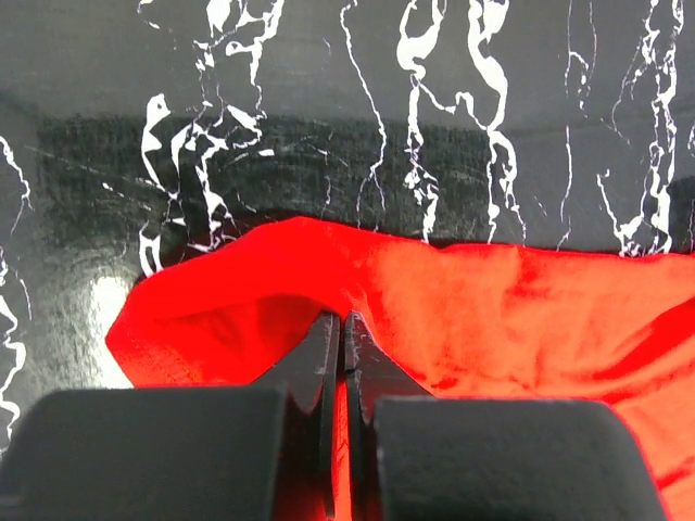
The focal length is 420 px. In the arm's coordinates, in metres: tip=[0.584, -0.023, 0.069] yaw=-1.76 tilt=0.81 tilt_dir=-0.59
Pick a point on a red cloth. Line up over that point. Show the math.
Red cloth: at (501, 320)
Where the gripper would land: (302, 291)
Error right in the picture ~ 0.105 m
Error up in the picture ~ -0.020 m
Picture right, in the arm's axes = (cos(yaw), sin(yaw)) = (cos(-1.76), sin(-1.76)) = (-0.188, -0.982)
Picture up, in the arm's axes = (-sin(yaw), cos(yaw)) = (0.982, -0.188)
Move = error right * picture right + error up * picture up = 0.105 * (-0.188, -0.982) + (-0.020) * (0.982, -0.188) = (-0.039, -0.099) m
Target = tip + move = (0.584, -0.023) + (-0.039, -0.099) = (0.545, -0.122) m
Length of the move = sqrt((-0.039)**2 + (-0.099)**2) = 0.106 m
Already lined up (within 0.02 m)? 0.106 >= 0.02, so no
